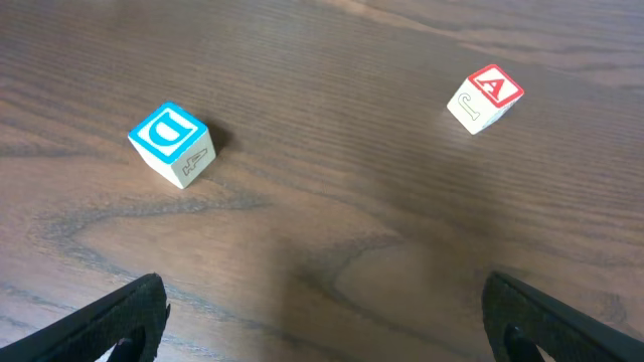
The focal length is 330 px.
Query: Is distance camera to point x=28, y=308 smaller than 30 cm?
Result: yes
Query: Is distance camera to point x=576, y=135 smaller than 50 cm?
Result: yes
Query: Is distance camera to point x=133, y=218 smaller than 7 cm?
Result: no
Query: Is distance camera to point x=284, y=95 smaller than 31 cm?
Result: yes
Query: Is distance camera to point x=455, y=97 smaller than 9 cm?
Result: no
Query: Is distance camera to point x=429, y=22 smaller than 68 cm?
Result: yes
